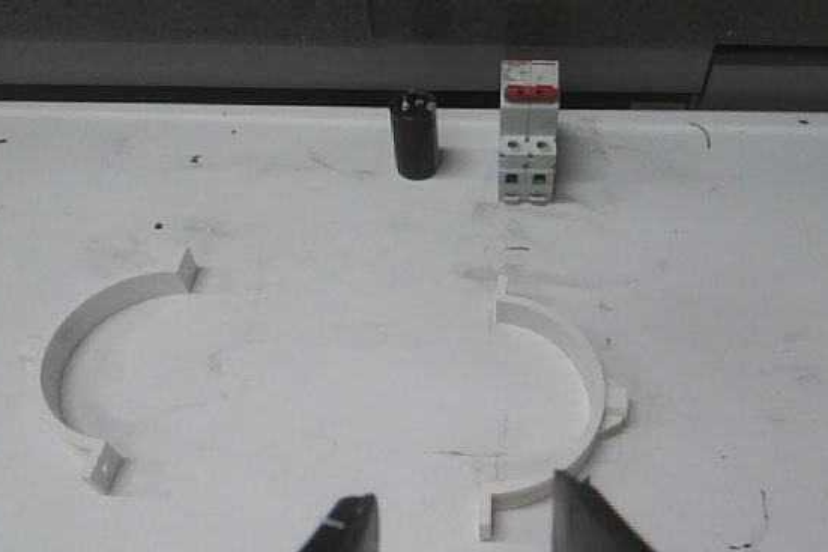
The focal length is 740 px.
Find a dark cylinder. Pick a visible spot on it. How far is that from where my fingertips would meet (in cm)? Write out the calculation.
Where the fingertips would meet: at (474, 546), depth ≈ 11.7 cm
Dark cylinder: at (410, 109), depth ≈ 46.3 cm
Forward = object depth - fingertip depth = 46.3 - 11.7 = 34.6 cm
Right of the fingertips ≈ -3.0 cm
Down from the fingertips ≈ -17.8 cm
Total distance = √(forward² + right² + down²) = √(34.6² + (-3.0)² + (-17.8)²) = 39.0 cm
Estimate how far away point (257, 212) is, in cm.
48.8
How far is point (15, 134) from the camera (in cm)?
53.9
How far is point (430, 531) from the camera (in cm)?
36.1
